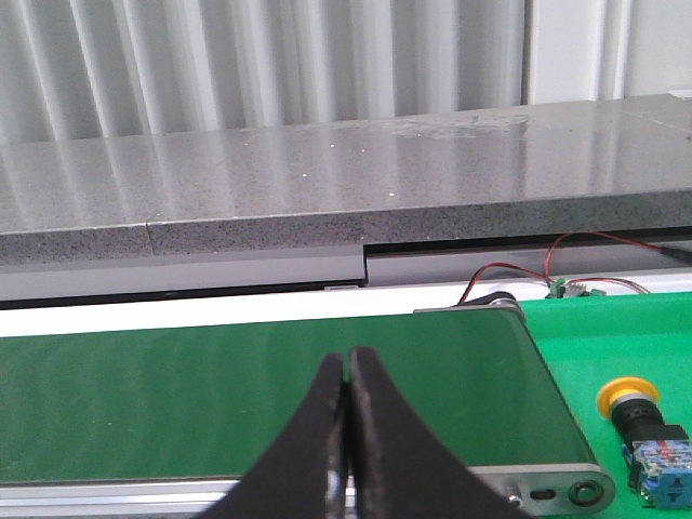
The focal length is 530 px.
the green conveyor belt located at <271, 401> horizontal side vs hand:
left
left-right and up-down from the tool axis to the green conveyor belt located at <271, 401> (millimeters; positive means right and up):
-46, -127
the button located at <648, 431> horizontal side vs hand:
right
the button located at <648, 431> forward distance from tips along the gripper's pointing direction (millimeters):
168
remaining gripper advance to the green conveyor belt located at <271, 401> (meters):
0.17
